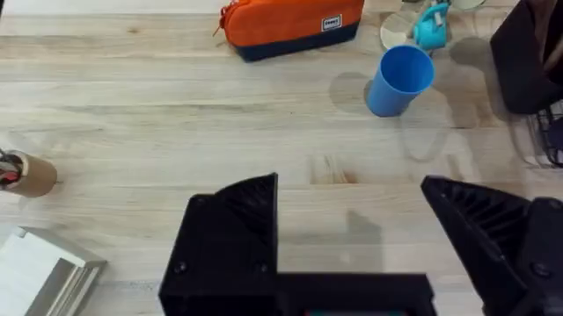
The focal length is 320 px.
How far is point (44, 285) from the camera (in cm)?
41.5
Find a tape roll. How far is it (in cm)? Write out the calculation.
Pixel: (25, 174)
Edges: (22, 195), (34, 157)
Size in the image = √((34 − 22)² + (195 − 157)²) = 40 px
True size ≈ 5.8 cm
Distance from the camera = focal length × true size / size in the image = 320 × 5.8 / 40 = 46.4 cm
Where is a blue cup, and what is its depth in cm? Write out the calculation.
Pixel: (400, 81)
Edges: (368, 107), (425, 52)
Size in the image = √((425 − 368)² + (107 − 52)²) = 79 px
True size ≈ 11.5 cm
Distance from the camera = focal length × true size / size in the image = 320 × 11.5 / 79 = 46.6 cm
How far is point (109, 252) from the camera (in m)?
0.47
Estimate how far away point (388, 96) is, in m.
0.46
